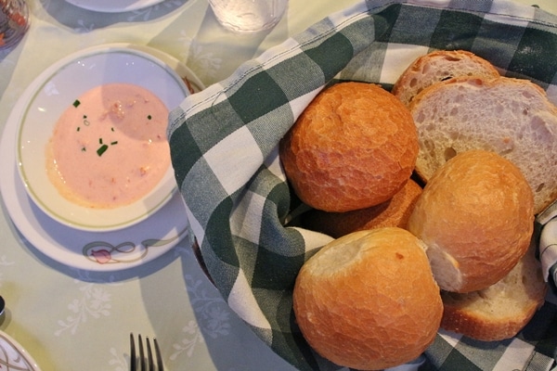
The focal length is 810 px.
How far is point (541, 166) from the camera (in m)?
0.577
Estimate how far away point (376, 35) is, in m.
0.573
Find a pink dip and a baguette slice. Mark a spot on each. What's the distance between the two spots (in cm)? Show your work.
Pink dip: pixel (110, 147), depth ≈ 64.8 cm
Baguette slice: pixel (440, 71), depth ≈ 58.6 cm
Difference across the image ≈ 25.8 cm
Depth difference = 64.8 - 58.6 = 6.2 cm
Total distance = √(difference across the image² + depth difference²) = √(25.8² + 6.2²) = 26.5 cm
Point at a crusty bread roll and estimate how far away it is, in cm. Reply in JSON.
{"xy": [474, 221], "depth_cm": 52.1}
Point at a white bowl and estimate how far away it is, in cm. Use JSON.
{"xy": [53, 108], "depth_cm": 65.4}
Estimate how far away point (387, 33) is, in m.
0.585
